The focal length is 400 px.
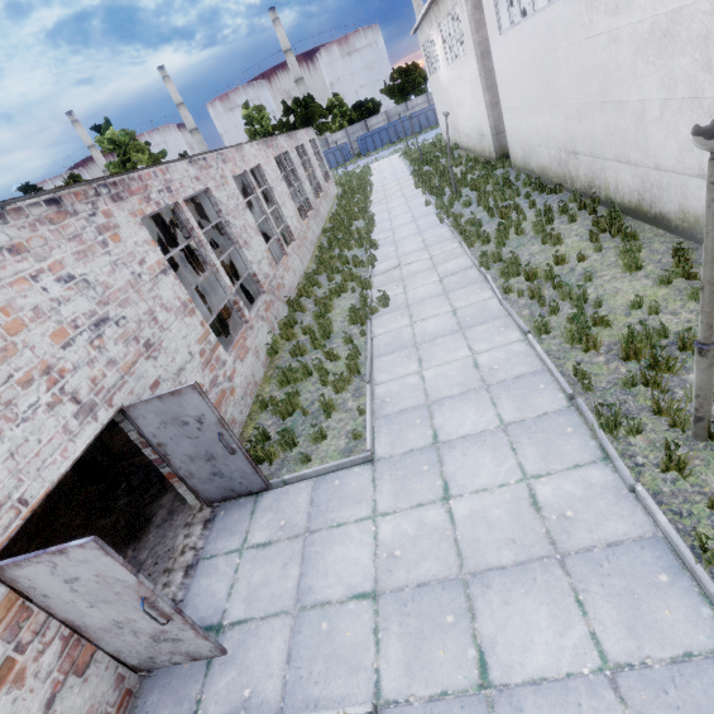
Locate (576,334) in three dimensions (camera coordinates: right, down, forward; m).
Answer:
(3.63, -0.38, 6.54)

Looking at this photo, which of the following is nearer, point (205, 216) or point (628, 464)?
point (628, 464)

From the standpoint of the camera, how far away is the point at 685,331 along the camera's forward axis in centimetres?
595

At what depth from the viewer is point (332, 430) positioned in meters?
7.28

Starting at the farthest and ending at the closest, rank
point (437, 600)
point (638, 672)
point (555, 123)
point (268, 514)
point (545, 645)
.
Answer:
point (555, 123), point (268, 514), point (437, 600), point (545, 645), point (638, 672)

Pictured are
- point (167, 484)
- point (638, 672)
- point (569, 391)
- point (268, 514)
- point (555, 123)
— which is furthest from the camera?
point (555, 123)

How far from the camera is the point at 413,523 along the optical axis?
508cm

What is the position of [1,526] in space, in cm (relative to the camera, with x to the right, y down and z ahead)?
(-337, 161, 397)

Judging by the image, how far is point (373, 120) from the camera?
54392mm

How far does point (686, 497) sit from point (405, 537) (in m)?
3.05

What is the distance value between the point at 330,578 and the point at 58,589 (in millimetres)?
2722

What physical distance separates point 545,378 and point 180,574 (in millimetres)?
6101

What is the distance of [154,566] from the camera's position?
6068mm

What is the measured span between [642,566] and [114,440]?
10.7 m

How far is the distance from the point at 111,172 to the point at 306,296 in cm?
3282

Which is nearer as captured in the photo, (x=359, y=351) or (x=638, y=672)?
(x=638, y=672)

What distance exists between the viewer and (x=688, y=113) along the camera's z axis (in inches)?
271

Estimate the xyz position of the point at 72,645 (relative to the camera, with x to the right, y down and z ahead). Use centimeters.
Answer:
(-288, 292, 424)

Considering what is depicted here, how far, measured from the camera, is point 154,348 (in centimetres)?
675

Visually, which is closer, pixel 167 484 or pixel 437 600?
pixel 437 600

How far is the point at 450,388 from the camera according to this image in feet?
22.9

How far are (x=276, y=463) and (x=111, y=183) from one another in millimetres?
5548

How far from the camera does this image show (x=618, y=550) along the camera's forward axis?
3945mm
